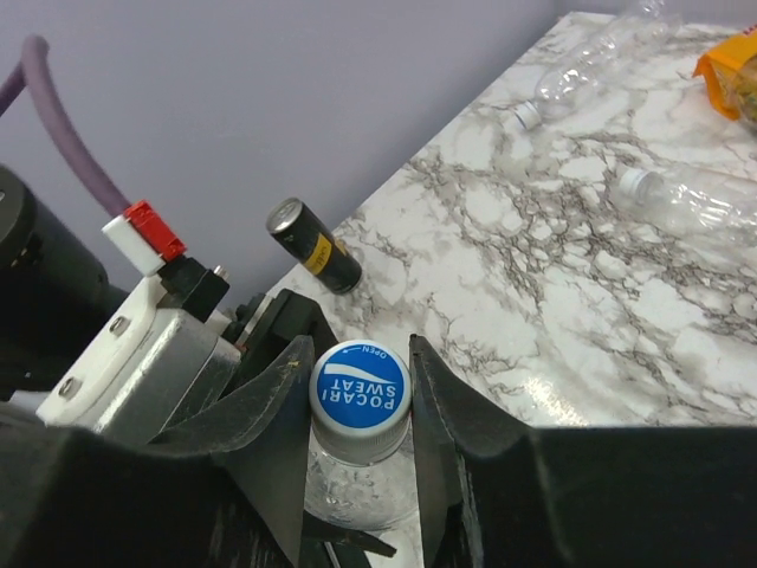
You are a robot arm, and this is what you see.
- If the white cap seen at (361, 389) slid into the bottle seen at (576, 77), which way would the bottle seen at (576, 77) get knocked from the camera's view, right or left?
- Right.
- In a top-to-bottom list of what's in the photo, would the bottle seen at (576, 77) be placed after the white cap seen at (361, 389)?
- No.
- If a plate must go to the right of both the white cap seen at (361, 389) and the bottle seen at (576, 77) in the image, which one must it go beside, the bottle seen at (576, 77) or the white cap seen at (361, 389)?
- The bottle.
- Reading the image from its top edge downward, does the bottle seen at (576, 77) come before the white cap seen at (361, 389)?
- Yes.
